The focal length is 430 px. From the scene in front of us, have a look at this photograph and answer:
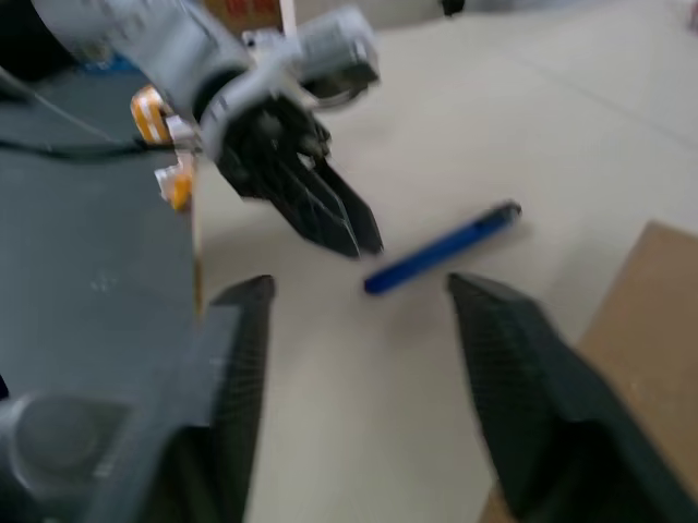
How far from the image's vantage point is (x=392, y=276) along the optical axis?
0.267m

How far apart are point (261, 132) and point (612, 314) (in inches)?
7.50

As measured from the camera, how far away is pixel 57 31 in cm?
25.2

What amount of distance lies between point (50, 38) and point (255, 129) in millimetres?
152

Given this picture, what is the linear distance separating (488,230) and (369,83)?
0.123m

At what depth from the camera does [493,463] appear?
0.079m

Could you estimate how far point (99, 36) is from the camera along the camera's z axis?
25.2 centimetres

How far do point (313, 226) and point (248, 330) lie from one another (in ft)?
0.545

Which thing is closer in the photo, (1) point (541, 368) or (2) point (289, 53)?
(1) point (541, 368)

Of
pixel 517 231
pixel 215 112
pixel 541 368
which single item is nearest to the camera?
pixel 541 368

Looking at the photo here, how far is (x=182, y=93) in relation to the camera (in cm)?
24.7

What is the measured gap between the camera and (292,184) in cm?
23.2

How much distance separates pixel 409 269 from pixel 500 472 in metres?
0.198

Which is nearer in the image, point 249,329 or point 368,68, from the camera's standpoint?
point 249,329

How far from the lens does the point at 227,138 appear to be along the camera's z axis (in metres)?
0.232

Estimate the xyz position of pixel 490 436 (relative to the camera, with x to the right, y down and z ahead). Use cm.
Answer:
(2.8, 3.3, 8.1)

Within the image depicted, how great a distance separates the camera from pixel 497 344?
7.5 cm

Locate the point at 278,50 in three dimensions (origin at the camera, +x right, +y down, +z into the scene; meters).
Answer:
(-0.037, -0.121, 0.244)

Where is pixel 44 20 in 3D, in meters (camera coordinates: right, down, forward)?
(-0.176, -0.142, 0.248)

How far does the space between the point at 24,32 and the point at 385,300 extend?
27.3 centimetres

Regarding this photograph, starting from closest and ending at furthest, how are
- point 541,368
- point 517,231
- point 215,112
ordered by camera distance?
point 541,368 < point 215,112 < point 517,231

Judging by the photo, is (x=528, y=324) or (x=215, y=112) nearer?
(x=528, y=324)

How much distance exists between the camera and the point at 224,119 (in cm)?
22.7
